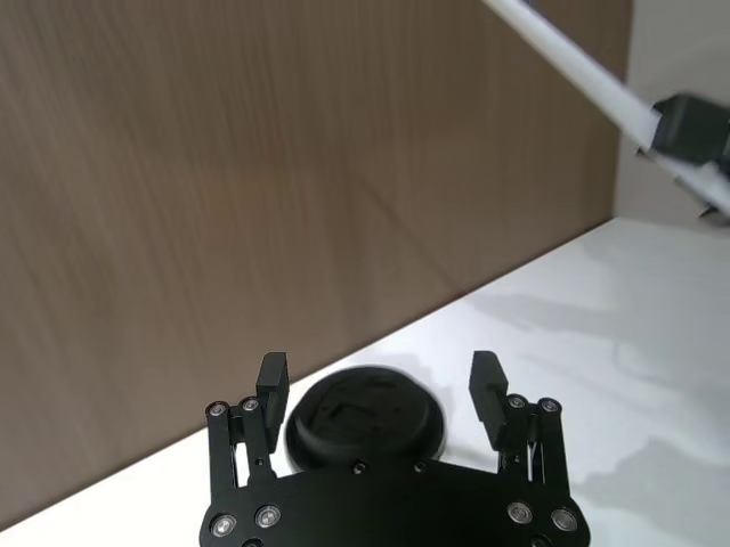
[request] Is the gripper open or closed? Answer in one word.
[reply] Open
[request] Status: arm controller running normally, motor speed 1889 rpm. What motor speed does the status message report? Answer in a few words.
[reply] 1889 rpm
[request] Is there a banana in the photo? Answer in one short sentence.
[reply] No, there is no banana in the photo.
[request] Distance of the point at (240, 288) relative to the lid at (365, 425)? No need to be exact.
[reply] Straight-line distance, the lid at (365, 425) to the point at (240, 288): 20 cm.
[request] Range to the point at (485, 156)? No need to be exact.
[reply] From the viewpoint of this photo, the point at (485, 156) is 51 cm away.
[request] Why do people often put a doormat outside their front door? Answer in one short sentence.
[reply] It lets people wipe dirt off their shoes before going inside.
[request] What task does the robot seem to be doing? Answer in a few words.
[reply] Reaching for a round object
